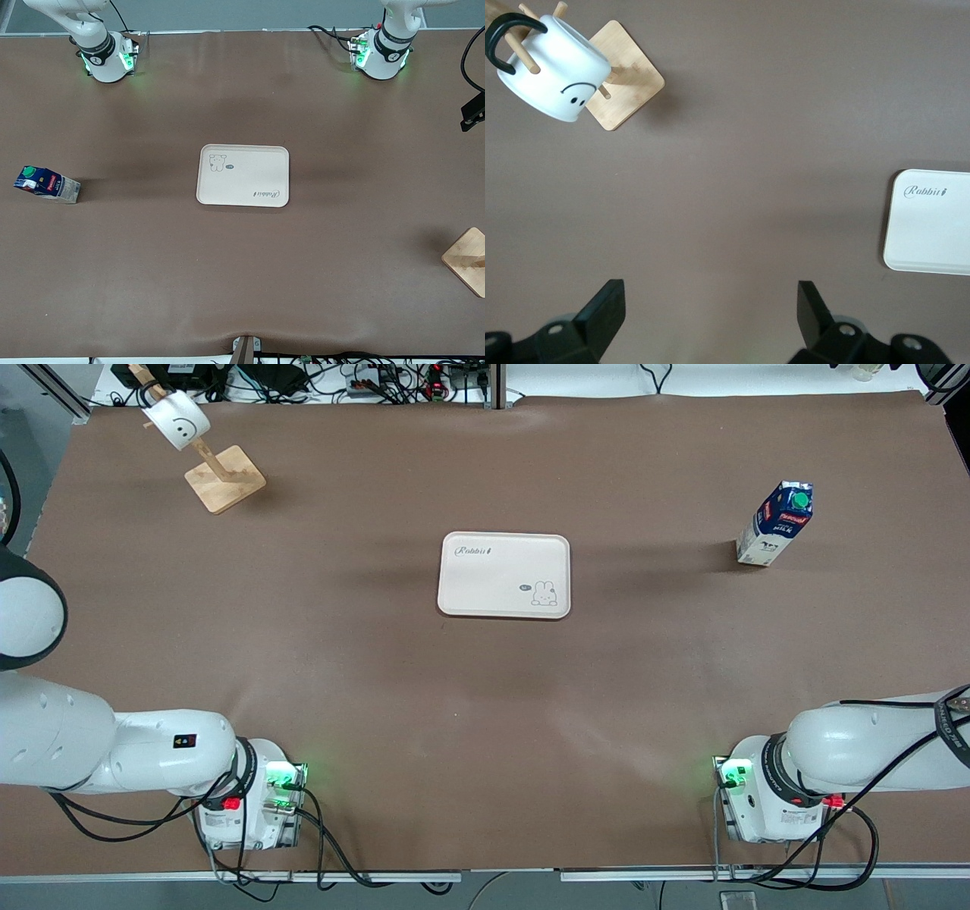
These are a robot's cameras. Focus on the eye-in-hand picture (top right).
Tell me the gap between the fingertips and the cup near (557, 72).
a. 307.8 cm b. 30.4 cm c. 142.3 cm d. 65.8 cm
b
